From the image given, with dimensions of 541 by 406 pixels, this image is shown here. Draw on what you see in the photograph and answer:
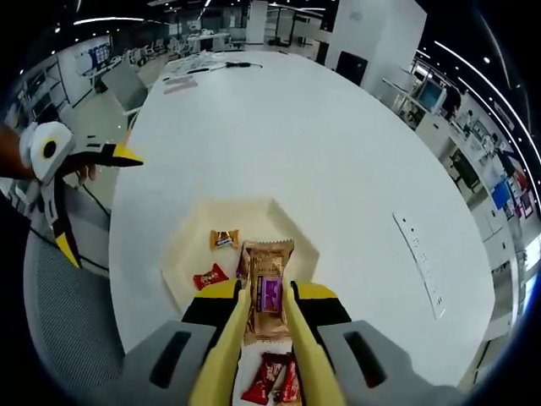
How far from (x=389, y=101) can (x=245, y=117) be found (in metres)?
3.039

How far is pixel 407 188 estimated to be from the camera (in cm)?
39.0

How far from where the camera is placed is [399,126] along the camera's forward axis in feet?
2.049

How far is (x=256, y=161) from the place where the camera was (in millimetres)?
364

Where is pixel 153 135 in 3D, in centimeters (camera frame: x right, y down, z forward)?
(-31.3, -18.5, 38.8)

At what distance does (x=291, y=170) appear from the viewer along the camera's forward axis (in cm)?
36.2

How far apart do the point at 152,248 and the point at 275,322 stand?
237 mm

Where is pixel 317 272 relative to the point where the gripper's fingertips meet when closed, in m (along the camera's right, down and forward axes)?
(0.064, 0.051, 0.126)

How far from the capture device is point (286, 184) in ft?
1.113

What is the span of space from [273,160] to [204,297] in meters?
0.328

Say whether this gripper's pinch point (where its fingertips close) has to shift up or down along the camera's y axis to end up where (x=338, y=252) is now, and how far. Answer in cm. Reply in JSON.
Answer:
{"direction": "down", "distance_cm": 2.6}

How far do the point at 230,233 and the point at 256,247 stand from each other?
12.2 cm

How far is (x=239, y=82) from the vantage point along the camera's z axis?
2.046 feet

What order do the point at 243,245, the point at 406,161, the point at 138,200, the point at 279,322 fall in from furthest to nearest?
the point at 406,161, the point at 138,200, the point at 243,245, the point at 279,322

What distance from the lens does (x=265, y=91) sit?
1.895 ft

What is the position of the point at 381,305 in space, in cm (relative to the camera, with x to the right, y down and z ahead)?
(19.5, 17.6, 22.5)

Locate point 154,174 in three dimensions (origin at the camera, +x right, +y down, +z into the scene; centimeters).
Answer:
(-24.1, -6.1, 32.0)

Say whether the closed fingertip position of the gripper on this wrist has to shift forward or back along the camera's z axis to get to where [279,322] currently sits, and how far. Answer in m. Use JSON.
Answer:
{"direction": "back", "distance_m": 0.021}

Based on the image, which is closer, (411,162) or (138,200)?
(138,200)

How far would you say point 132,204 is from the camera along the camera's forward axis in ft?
0.908

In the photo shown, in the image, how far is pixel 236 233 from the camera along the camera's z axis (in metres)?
0.262

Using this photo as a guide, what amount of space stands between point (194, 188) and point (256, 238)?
150 mm

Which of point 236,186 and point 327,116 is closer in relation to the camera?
point 236,186

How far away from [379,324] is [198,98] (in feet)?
2.572

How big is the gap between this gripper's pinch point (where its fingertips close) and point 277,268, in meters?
0.008

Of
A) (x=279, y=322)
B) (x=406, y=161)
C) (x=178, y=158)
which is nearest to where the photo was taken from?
(x=279, y=322)

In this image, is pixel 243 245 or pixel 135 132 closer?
pixel 243 245
